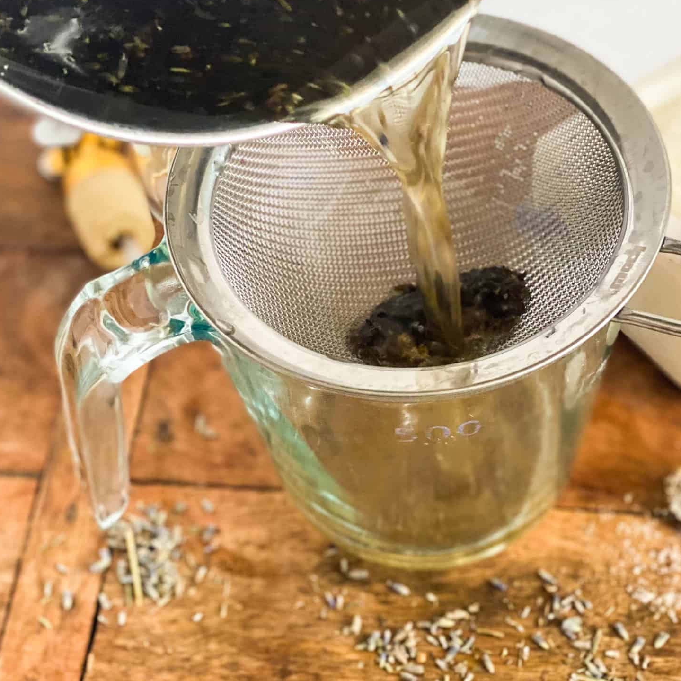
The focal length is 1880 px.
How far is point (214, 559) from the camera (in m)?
0.53
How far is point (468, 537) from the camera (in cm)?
51.4
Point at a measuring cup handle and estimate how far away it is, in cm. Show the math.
Pixel: (111, 355)
Opposite edges: (99, 525), (157, 246)
Apparent span = √((157 − 99)² + (525 − 246)²) = 285 px
True span ≈ 7.2 cm
Depth = focal length × true span ÷ apparent span = 1880 × 7.2 ÷ 285 = 47.5 cm
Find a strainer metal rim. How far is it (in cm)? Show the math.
Pixel: (509, 360)
Opposite edges: (203, 313), (665, 156)
Apparent span = √((665 − 203)² + (313 − 156)²) = 488 px
True span ≈ 12.3 cm
Depth = focal length × true span ÷ apparent span = 1880 × 12.3 ÷ 488 = 47.4 cm
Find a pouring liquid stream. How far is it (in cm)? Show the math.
Pixel: (423, 180)
Opposite edges: (413, 78), (454, 354)
Apparent span = √((454 − 413)² + (354 − 78)²) = 279 px
True span ≈ 7.2 cm
Depth = focal length × true span ÷ apparent span = 1880 × 7.2 ÷ 279 = 48.5 cm
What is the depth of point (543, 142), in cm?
51.8
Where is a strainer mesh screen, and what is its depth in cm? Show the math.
Pixel: (356, 232)
Opposite edges: (214, 246), (622, 177)
Apparent span = √((622 − 214)² + (246 − 177)²) = 414 px
True span ≈ 11.5 cm
Depth = focal length × true span ÷ apparent span = 1880 × 11.5 ÷ 414 = 52.2 cm
